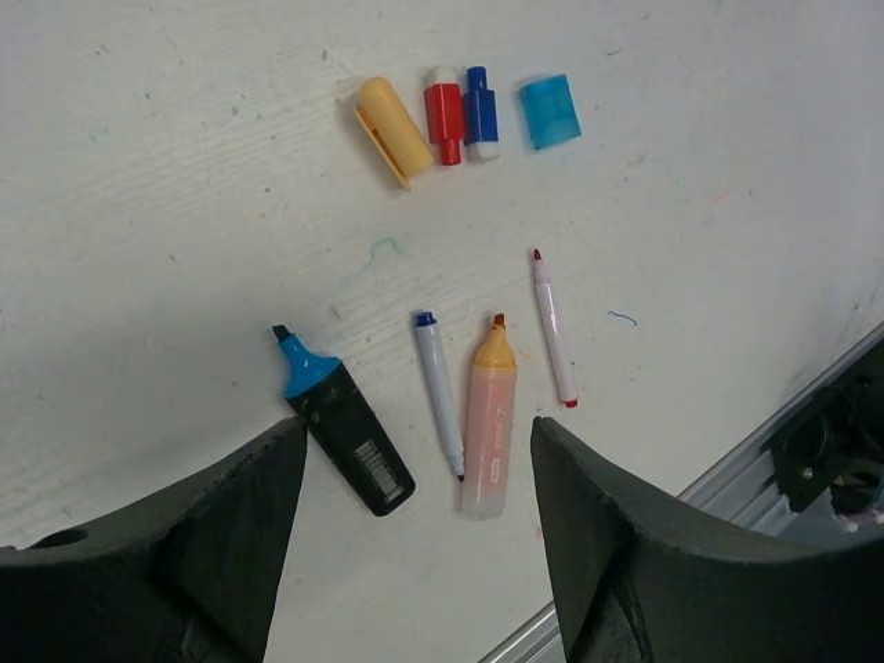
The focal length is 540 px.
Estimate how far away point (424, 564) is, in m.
0.268
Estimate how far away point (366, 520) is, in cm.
25.1
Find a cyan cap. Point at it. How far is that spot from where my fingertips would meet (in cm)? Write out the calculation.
Where the fingertips would meet: at (421, 425), depth ≈ 14.8 cm
Cyan cap: at (547, 104), depth ≈ 25.7 cm
Forward = object depth - fingertip depth = 25.7 - 14.8 = 10.9 cm
Right of the fingertips ≈ 5.5 cm
Down from the fingertips ≈ -13.5 cm
Total distance = √(forward² + right² + down²) = √(10.9² + 5.5² + (-13.5)²) = 18.2 cm
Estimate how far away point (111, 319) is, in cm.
19.4
